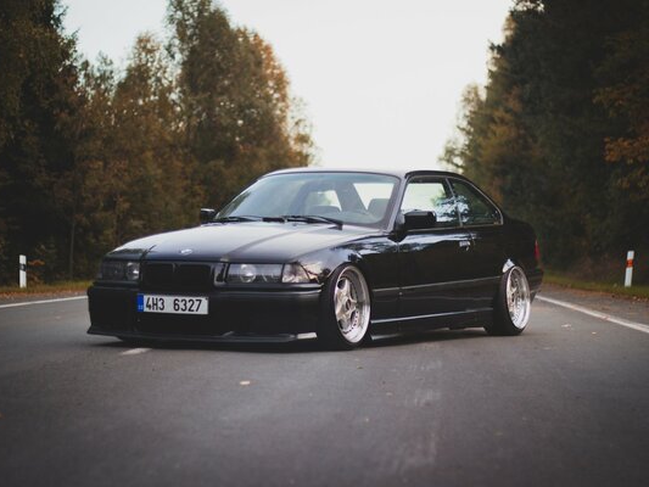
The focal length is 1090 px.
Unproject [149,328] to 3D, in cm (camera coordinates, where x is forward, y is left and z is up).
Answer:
(805, 130, -63)

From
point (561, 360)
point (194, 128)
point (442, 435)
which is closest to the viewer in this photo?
point (442, 435)

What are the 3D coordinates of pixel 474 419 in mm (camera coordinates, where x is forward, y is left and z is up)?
(5409, -747, -878)

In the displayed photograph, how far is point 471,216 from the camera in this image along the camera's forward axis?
1028 centimetres

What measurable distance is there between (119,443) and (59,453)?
0.28 meters

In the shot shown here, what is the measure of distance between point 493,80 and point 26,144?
32772mm

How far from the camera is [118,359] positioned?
7.44m

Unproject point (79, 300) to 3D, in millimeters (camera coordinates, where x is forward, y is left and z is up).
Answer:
(15823, 3562, -824)

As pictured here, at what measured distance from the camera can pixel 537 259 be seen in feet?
37.2

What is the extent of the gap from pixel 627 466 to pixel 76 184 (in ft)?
102

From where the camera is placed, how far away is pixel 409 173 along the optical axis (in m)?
9.66

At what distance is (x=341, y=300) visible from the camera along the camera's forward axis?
26.9 feet

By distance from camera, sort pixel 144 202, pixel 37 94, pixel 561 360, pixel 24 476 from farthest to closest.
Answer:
pixel 144 202
pixel 37 94
pixel 561 360
pixel 24 476

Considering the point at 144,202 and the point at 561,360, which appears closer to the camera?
the point at 561,360

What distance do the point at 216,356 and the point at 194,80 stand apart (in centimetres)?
5073

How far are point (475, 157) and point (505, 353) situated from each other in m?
63.3

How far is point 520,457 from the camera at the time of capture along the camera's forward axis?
15.0 feet

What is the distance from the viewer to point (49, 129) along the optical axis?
112ft

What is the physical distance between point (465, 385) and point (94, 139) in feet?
94.1

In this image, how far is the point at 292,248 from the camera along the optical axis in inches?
313

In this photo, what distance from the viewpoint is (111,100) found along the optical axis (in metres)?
35.0

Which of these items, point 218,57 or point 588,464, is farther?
point 218,57
